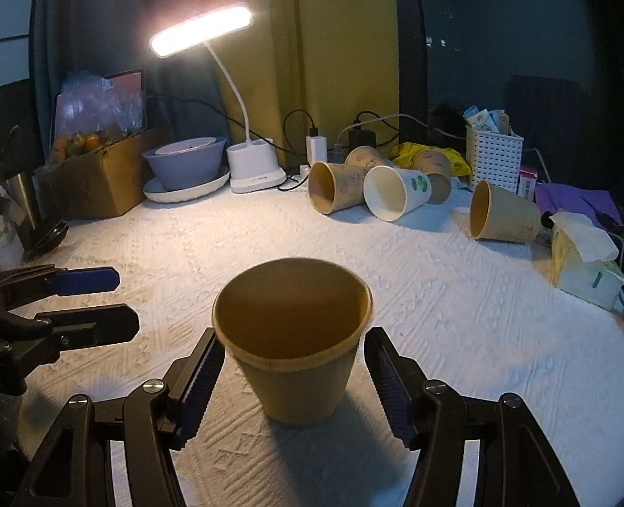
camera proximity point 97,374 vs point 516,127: point 97,374
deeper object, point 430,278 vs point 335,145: point 335,145
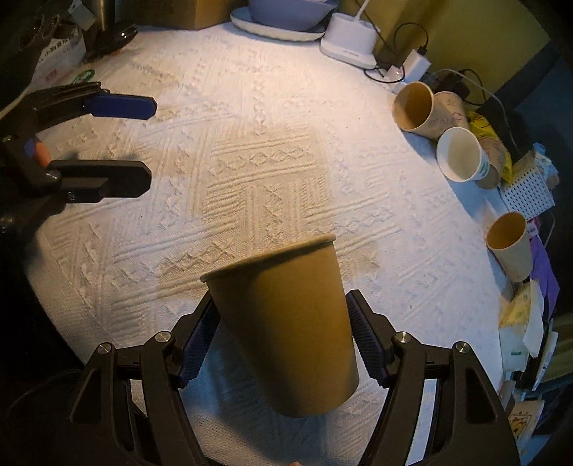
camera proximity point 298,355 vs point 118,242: point 298,355
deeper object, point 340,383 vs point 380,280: point 380,280
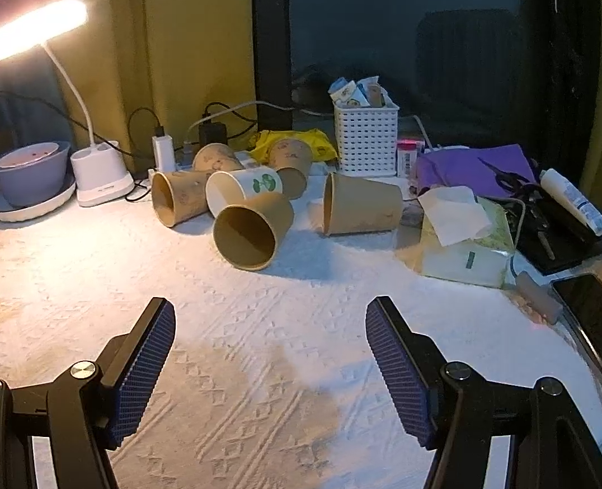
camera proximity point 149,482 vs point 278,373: point 149,482
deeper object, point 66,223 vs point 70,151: point 70,151
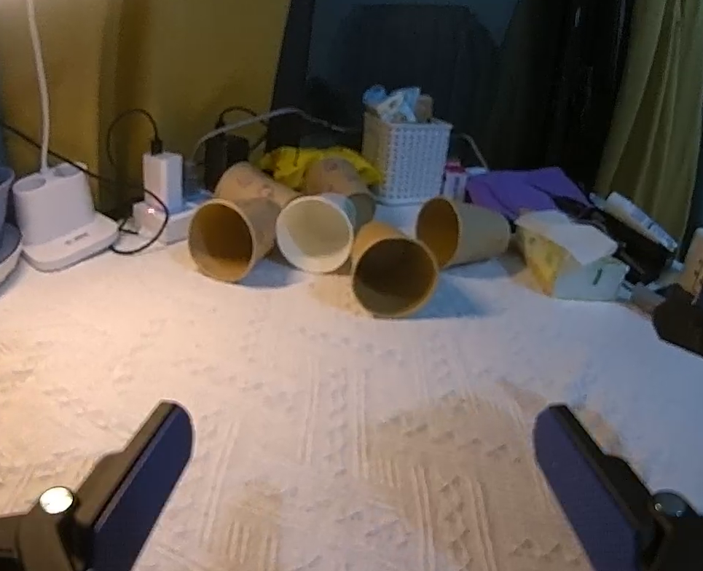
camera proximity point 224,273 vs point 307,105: point 224,273
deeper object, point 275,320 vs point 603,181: point 603,181
